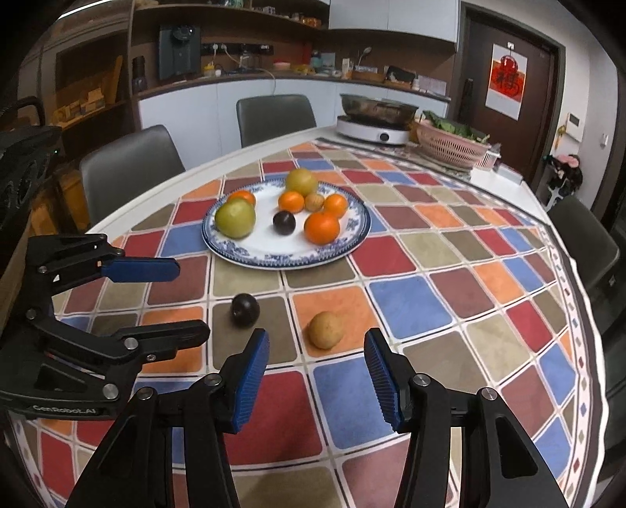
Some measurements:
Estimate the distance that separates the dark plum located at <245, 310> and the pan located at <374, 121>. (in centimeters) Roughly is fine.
67cm
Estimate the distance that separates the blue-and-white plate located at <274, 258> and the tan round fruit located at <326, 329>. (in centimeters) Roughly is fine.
10cm
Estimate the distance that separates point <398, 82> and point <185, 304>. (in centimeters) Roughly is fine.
199cm
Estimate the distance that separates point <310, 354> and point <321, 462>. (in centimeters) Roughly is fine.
8cm
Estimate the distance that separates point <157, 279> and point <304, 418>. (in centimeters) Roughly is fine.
14cm
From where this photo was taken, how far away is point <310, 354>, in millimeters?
177mm
